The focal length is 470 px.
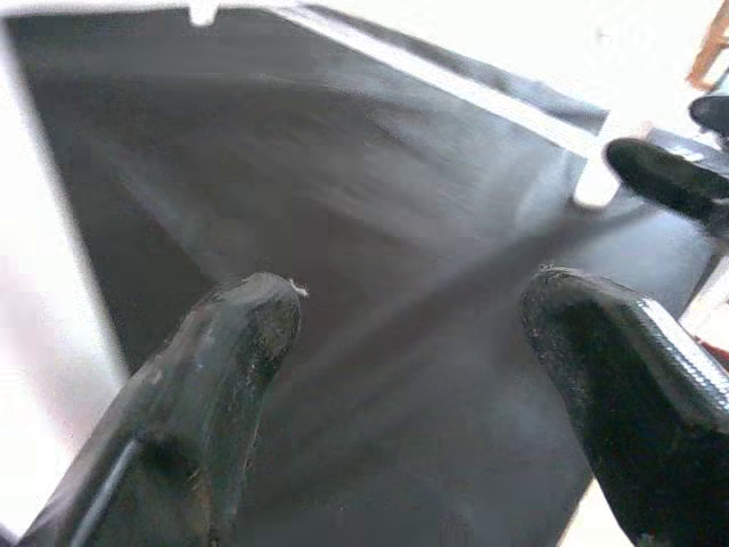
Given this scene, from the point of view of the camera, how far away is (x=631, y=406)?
0.219ft

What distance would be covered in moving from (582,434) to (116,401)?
0.07 metres

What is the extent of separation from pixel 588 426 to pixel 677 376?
0.066ft

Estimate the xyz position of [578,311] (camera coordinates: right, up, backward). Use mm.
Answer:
(36, -7, -81)

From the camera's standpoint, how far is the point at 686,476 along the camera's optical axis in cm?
5.8

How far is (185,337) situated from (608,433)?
0.217 feet

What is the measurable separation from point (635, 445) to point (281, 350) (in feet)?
0.20

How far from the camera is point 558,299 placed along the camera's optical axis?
8.8 cm

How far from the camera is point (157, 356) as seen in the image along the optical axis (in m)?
0.07

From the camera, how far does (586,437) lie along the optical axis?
0.255 feet

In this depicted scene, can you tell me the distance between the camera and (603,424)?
73 millimetres

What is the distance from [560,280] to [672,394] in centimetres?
3.1

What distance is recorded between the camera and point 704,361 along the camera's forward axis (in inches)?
2.45

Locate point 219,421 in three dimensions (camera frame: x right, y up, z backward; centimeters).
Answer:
(-2.1, -2.0, -6.4)

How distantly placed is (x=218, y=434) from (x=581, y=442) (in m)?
0.06

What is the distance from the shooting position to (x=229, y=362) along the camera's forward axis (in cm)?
6.7

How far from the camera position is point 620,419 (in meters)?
0.07

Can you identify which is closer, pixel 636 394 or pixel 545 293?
pixel 636 394

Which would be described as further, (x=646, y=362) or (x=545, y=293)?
(x=545, y=293)

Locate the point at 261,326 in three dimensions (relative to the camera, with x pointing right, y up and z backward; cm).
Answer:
(-1.8, -0.9, -7.8)
